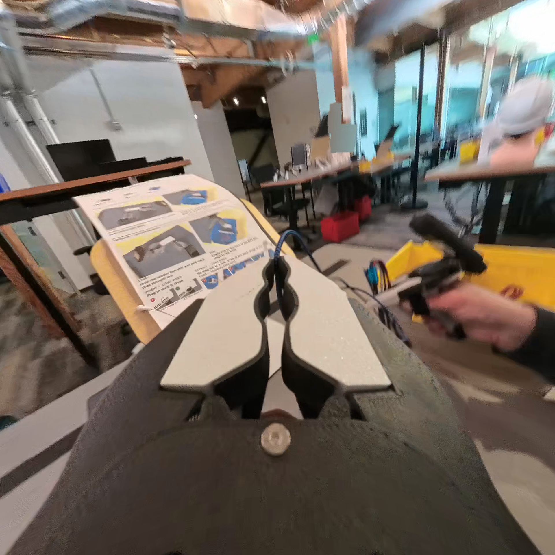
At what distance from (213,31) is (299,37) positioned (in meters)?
1.534

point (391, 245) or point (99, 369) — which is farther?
point (391, 245)

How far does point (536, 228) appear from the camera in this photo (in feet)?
6.901

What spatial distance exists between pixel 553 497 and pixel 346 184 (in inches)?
140.57

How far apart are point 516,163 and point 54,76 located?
5.071 meters

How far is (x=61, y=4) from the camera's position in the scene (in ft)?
7.062

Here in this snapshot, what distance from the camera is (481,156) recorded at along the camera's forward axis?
60.82 inches

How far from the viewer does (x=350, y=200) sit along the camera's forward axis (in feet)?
11.513

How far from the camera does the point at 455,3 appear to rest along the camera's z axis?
477.8 cm

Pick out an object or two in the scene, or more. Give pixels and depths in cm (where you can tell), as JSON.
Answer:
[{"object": "slanted wooden stand", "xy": [111, 270], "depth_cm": 37.7}, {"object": "printed instruction sheet", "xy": [168, 237], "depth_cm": 43.5}, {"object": "single blue braided cable", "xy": [279, 246]}]

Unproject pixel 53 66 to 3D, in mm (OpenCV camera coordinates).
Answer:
(-2955, -2783, 3073)

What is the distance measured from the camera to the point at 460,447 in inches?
2.00

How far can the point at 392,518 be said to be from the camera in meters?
0.039

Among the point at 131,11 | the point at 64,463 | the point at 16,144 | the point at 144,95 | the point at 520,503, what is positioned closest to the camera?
the point at 520,503

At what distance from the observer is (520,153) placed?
4.119ft

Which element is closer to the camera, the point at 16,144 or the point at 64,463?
the point at 64,463

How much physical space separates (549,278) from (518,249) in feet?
0.250

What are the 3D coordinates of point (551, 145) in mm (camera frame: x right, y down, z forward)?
(1681, -809, 1431)
